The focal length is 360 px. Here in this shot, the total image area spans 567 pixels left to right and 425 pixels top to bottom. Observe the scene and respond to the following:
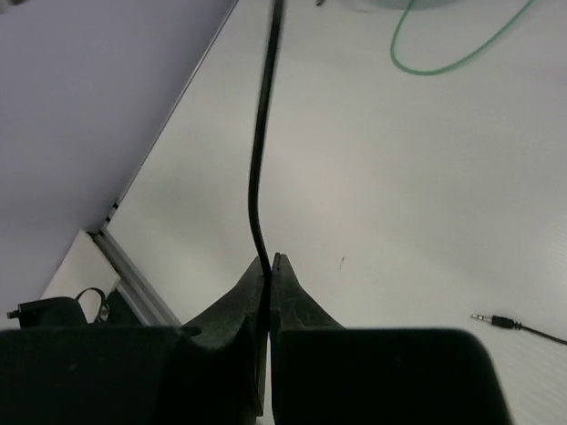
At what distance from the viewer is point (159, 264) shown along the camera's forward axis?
53.4 cm

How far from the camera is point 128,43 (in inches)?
23.58

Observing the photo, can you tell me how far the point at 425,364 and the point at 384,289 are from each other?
1.068 feet

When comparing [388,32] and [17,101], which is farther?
[17,101]

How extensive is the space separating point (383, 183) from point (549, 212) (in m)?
0.144

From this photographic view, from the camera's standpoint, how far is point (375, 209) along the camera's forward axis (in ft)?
1.212

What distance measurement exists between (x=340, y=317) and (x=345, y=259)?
59 millimetres

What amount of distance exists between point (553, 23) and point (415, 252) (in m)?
0.242

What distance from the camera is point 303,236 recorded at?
40.8 centimetres

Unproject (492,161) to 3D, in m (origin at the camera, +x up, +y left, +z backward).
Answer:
(0.045, -0.187, -0.319)

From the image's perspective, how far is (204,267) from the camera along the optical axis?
1.579 feet

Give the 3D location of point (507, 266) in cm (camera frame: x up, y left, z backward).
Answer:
(-4.4, -18.2, -28.9)

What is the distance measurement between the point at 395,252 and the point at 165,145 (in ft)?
1.441

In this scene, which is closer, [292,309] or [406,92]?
[292,309]

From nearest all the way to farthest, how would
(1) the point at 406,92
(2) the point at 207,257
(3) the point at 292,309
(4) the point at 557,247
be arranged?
(3) the point at 292,309 < (4) the point at 557,247 < (1) the point at 406,92 < (2) the point at 207,257

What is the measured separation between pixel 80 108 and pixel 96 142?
0.062 metres

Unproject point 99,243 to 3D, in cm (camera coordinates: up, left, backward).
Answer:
(-5.7, 33.0, -64.5)

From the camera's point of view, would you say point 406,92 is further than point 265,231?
No

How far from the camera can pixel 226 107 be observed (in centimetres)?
55.4

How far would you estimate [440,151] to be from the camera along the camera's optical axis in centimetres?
34.8

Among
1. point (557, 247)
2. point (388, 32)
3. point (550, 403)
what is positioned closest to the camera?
point (550, 403)

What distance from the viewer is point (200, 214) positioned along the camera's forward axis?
0.517m

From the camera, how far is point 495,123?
32.8 centimetres
